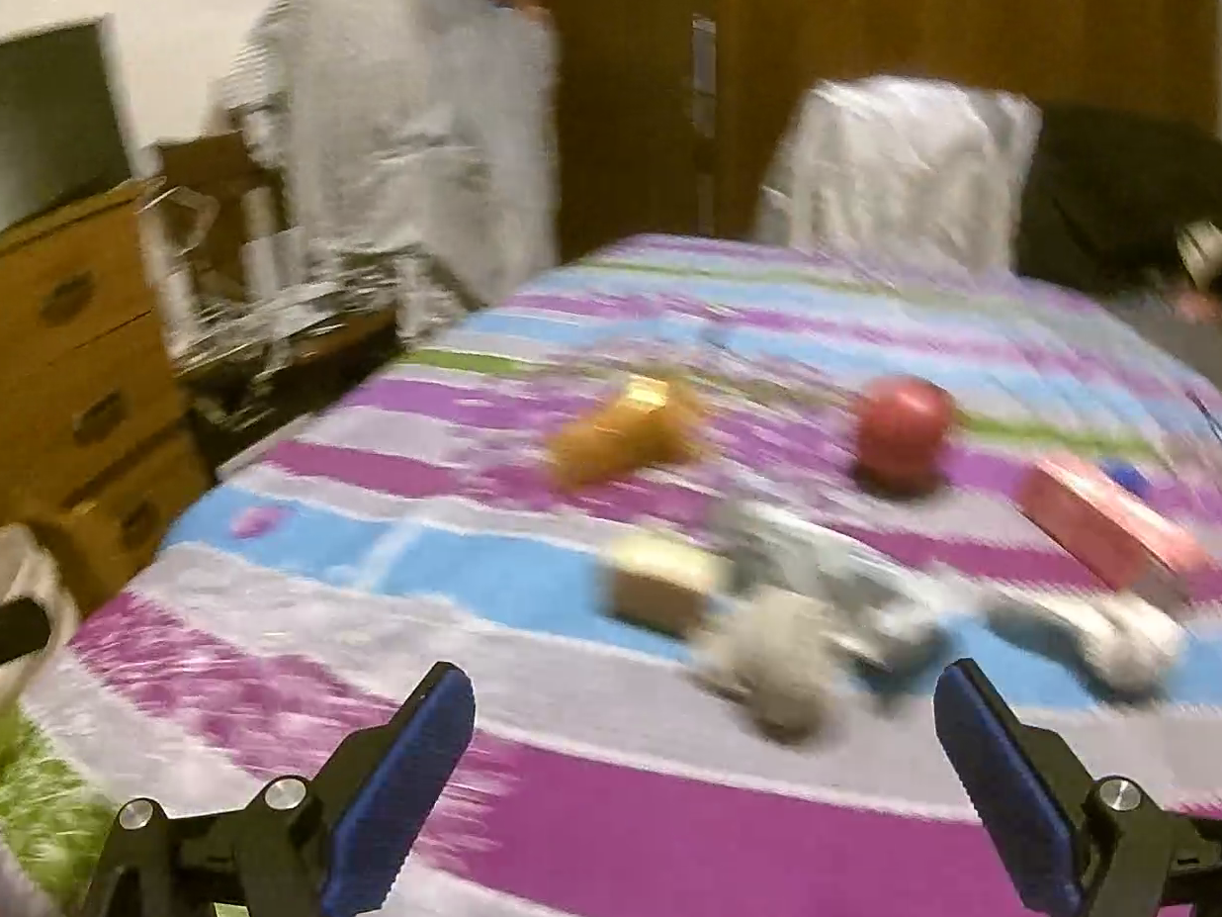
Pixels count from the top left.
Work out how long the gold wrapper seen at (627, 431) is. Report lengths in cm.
It comes to about 10 cm.
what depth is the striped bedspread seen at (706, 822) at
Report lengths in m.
Roughly 0.18 m from the viewpoint.
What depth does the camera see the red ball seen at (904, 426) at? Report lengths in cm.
Approximately 36 cm.
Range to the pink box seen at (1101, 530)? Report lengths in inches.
Approximately 12 in.
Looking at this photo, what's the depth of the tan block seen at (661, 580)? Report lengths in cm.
Around 25 cm.
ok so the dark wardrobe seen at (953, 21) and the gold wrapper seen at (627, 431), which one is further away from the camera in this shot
The dark wardrobe is further.
